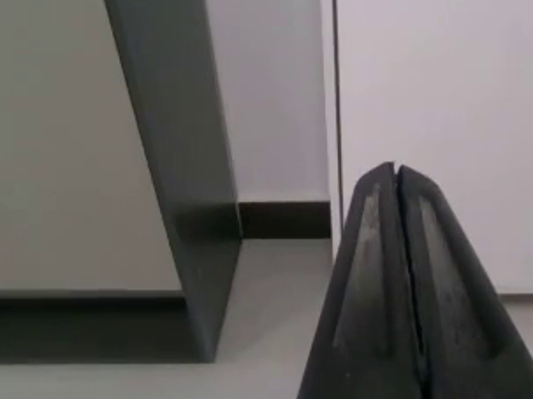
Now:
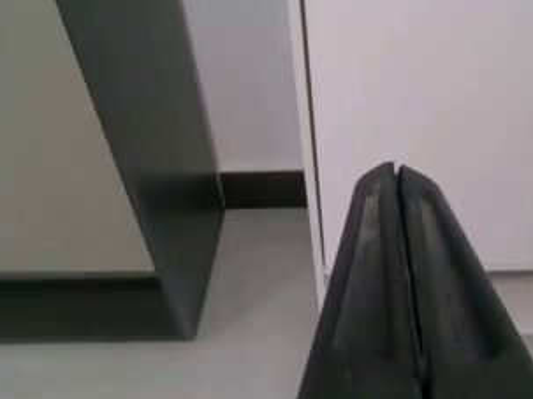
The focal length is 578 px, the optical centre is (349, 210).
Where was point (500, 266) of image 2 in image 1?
[512, 289]
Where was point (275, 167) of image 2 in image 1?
[295, 198]
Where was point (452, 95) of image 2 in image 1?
[469, 123]
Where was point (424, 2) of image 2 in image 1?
[445, 37]
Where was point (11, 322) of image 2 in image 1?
[36, 342]
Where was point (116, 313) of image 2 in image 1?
[139, 335]
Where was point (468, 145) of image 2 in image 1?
[483, 170]
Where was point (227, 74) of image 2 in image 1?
[251, 108]
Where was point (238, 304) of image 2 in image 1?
[256, 328]
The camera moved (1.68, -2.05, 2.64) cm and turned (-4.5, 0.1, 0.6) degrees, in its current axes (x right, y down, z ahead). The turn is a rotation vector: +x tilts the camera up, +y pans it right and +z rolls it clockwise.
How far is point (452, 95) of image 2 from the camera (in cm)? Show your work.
In image 1: (469, 123)
Lens distortion: small
Corrected for the turn = (469, 123) rotated by (4.5, -0.1, -0.6) degrees = (469, 75)
Shift in y = 75 − 95 = -20 px
Pixels from centre = 75 − 210 = -135 px
Depth = (focal length × move down − pixels from centre × move ahead) ÷ shift = (578 × (-2.05) − (-135) × 2.64) ÷ (-20) = (-1184.9 − (-356.4)) ÷ (-20) = -828.5 ÷ (-20) = 41.4 cm
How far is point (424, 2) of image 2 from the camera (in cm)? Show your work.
In image 1: (445, 37)
Lens distortion: small
Corrected for the turn = (445, 37) rotated by (4.5, -0.1, -0.6) degrees = (444, -15)
Shift in x = 444 − 424 = 20 px
Pixels from centre = 444 − 349 = 95 px
Depth = (focal length × move right − pixels from centre × move ahead) ÷ shift = (578 × 1.68 − 95 × 2.64) ÷ 20 = (971.04 − 250.8) ÷ 20 = 720.24 ÷ 20 = 36.0 cm
